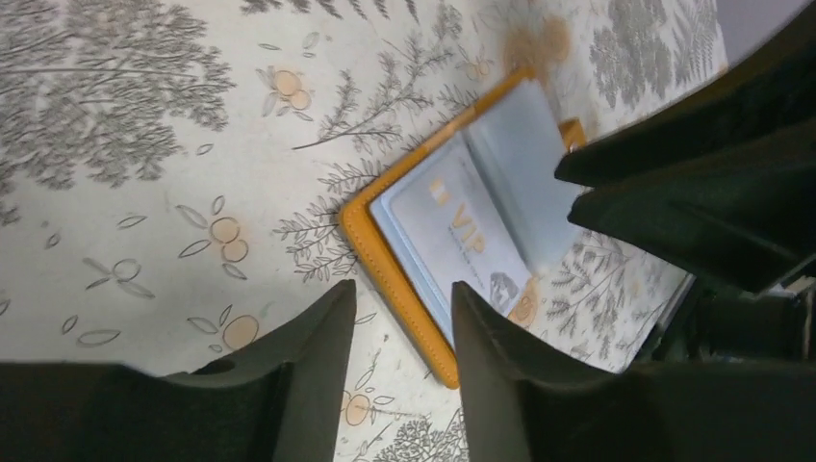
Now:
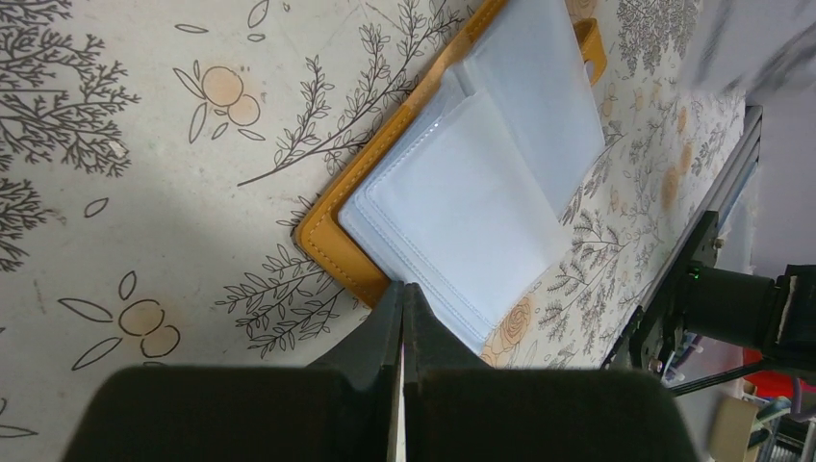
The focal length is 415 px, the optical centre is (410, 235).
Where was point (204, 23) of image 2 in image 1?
[277, 44]
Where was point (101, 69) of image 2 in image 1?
[217, 66]
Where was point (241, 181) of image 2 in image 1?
[295, 146]
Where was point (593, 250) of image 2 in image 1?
[596, 255]
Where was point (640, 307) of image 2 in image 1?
[658, 324]
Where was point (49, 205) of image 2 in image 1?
[180, 143]
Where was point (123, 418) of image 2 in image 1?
on the gripper
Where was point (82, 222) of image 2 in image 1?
[196, 157]
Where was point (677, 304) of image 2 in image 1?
[700, 325]
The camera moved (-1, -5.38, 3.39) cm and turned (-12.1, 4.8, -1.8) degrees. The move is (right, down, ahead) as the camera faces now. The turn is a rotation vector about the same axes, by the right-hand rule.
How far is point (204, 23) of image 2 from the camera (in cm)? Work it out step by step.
Match in image 1: (277, 44)
Lens distortion: small
Corrected for the turn = (277, 44) rotated by (12.1, -4.8, 1.8) degrees = (224, -91)
Parallax in y = -91 - 23 = -114 px
Pixels from centre = -91 - 235 = -326 px
Depth = (focal length × move down - pixels from centre × move ahead) / parallax = (415 × (-5.38) - (-326) × 3.39) / (-114) = (-2232.7 - (-1105.14)) / (-114) = -1127.56 / (-114) = 9.9 cm
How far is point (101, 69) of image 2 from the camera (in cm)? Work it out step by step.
Match in image 1: (217, 66)
Lens distortion: small
Corrected for the turn = (217, 66) rotated by (12.1, -4.8, 1.8) degrees = (153, -67)
Parallax in y = -67 - 69 = -136 px
Pixels from centre = -67 - 235 = -302 px
Depth = (focal length × move down - pixels from centre × move ahead) / parallax = (415 × (-5.38) - (-302) × 3.39) / (-136) = (-2232.7 - (-1023.78)) / (-136) = -1208.92 / (-136) = 8.9 cm
